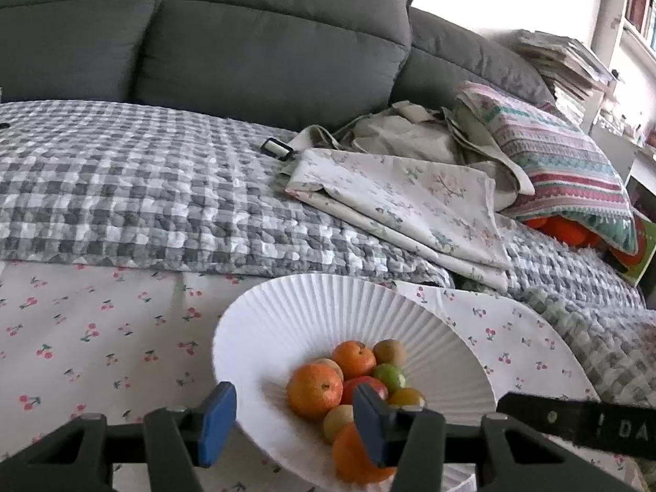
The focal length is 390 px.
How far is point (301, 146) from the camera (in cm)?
65.4
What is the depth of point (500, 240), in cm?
48.0
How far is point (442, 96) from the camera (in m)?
0.817
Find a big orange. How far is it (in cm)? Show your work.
Pixel: (314, 387)
Edge pixels: (292, 409), (335, 371)
Size in the image = sqrt((335 - 292)^2 + (409 - 371)^2) = 57 px
Real size: about 3.7 cm
Depth = focal length * real size / size in the image = 390 * 3.7 / 57 = 25.3 cm
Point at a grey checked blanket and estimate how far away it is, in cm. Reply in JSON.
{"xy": [93, 182], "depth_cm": 35.5}
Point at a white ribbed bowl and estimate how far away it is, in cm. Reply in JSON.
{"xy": [288, 321], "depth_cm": 31.0}
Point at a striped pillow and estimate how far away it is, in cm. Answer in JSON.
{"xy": [576, 182], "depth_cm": 53.0}
